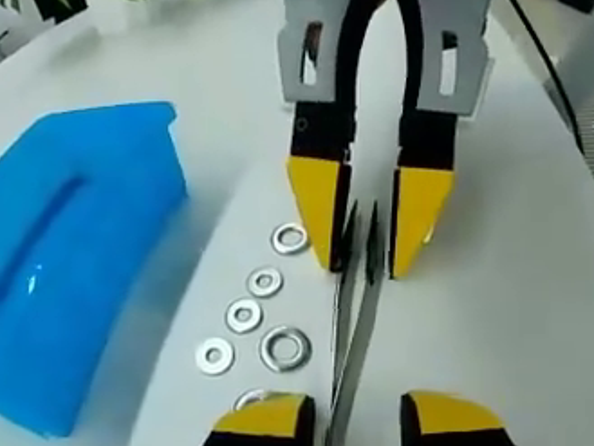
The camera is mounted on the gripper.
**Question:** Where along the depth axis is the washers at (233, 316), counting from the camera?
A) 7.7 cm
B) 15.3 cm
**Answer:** B

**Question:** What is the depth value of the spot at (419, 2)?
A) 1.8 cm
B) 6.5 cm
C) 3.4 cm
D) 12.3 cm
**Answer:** D

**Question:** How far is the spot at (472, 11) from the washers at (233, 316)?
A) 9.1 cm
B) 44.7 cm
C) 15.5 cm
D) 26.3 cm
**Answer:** C

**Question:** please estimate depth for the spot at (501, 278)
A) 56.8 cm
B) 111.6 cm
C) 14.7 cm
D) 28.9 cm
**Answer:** C

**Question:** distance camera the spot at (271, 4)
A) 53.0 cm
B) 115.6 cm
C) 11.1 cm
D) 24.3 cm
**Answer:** A

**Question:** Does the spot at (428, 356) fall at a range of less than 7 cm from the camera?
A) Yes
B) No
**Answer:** B

